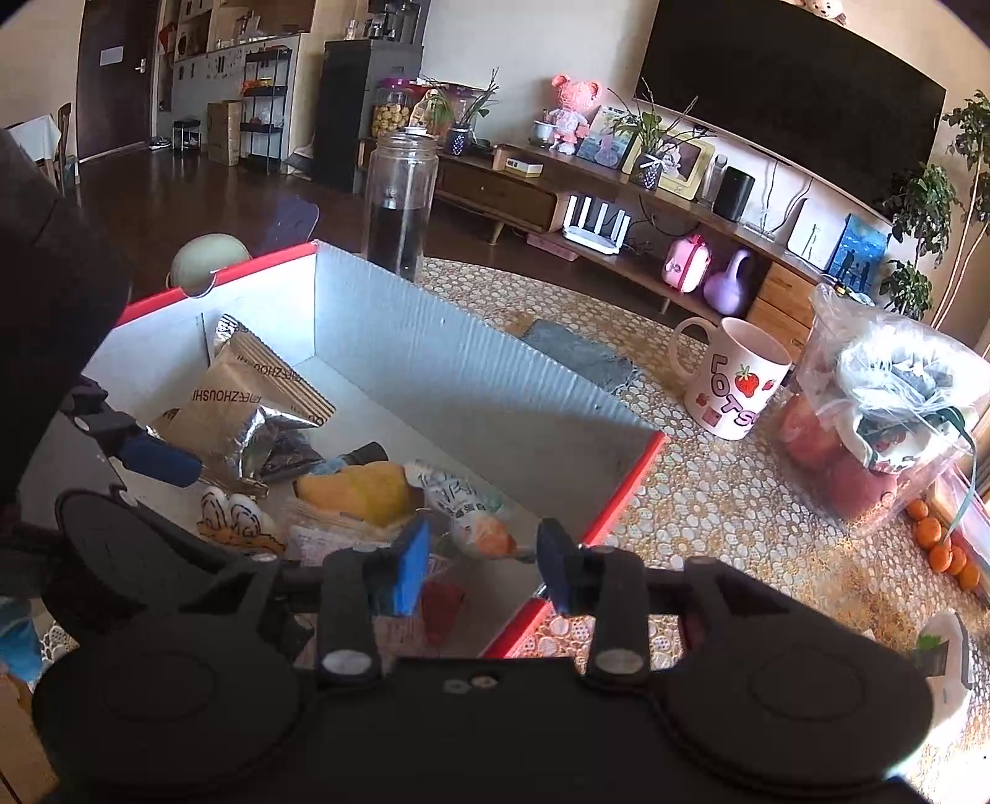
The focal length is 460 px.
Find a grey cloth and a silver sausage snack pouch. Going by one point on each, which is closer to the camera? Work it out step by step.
Grey cloth: at (589, 359), depth: about 44.0 cm
Silver sausage snack pouch: at (249, 397), depth: about 23.0 cm
Depths: 23.0 < 44.0
Answer: silver sausage snack pouch
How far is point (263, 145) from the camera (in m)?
2.395
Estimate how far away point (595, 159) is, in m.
1.714
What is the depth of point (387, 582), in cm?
9.4
